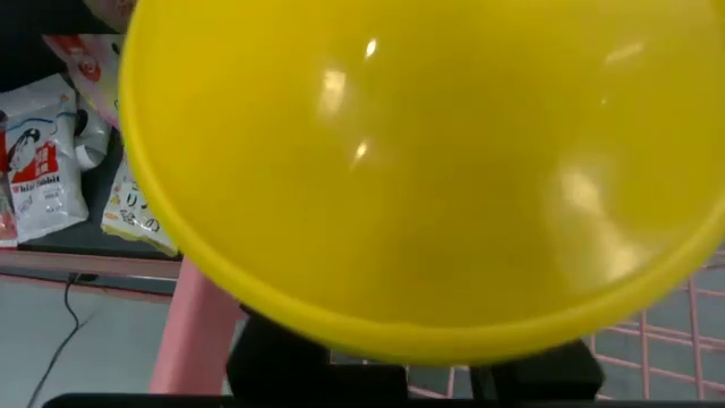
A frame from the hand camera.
what depth is the spot at pixel x=62, y=340 at
Reply in plain English.
I'd say 1032 millimeters.
Camera distance of the spot at pixel x=134, y=331? Reply in plain English.
About 997 millimeters from the camera.
Compared with the spot at pixel x=35, y=351, is the spot at pixel x=71, y=255 farther from the camera?
no
